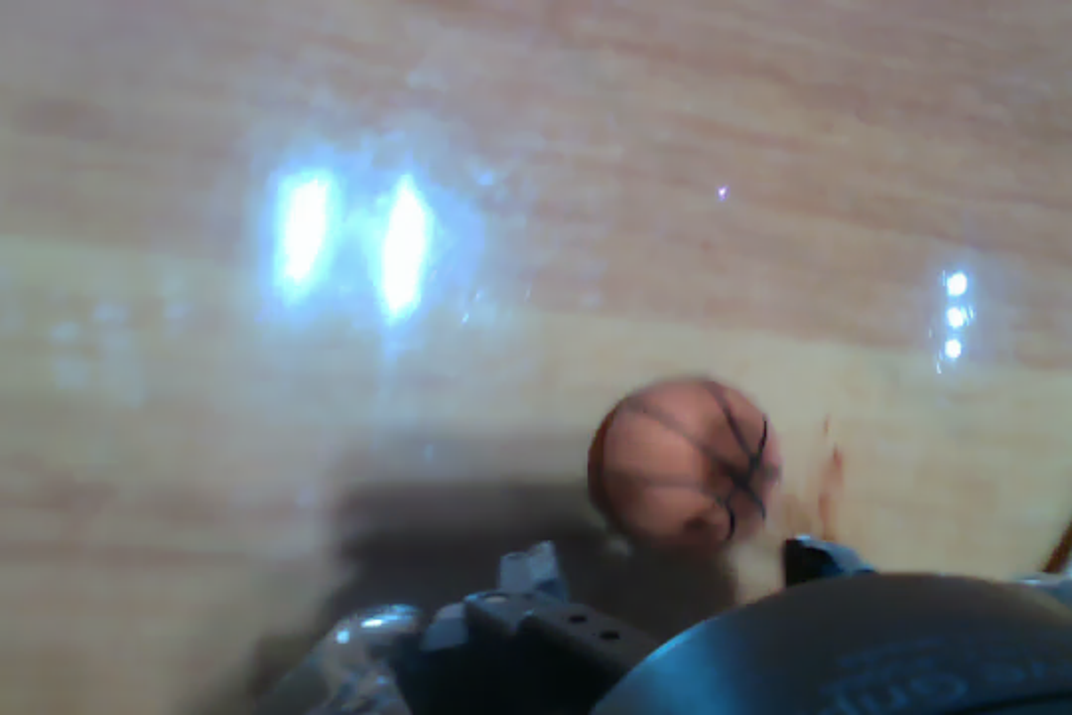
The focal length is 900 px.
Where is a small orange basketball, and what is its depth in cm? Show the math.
Position in the image: (683, 453)
Edges: (672, 548), (697, 377)
Size in pixels = sqrt((697 - 672)**2 + (548 - 377)**2) = 173 px
Real size ~ 5.7 cm
Distance from the camera = focal length * real size / size in pixels = 900 * 5.7 / 173 = 29.7 cm
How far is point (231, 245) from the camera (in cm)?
32.1
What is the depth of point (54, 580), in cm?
31.0
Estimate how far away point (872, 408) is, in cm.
35.3
